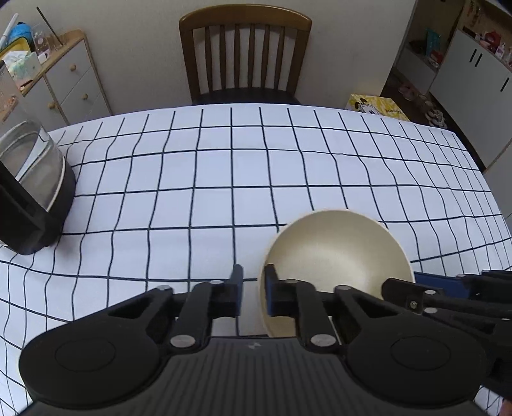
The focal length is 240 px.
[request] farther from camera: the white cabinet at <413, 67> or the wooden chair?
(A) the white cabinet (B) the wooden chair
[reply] (A) the white cabinet
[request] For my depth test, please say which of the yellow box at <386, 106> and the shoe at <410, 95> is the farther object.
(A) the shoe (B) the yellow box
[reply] (A) the shoe
